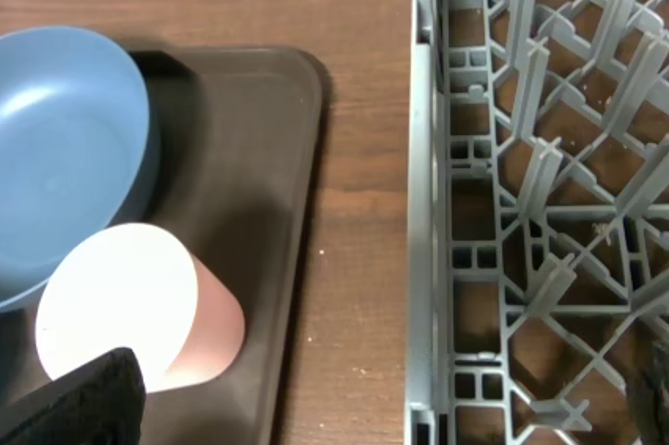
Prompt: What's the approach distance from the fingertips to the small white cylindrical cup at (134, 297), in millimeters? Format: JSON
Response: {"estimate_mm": 114}

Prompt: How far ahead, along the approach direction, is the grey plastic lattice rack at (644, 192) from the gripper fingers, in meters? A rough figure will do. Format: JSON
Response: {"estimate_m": 0.16}

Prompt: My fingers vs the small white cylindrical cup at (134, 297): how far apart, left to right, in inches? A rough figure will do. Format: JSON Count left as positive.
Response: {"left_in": 4}

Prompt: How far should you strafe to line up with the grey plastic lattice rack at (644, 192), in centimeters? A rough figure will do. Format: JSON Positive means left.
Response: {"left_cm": -13}

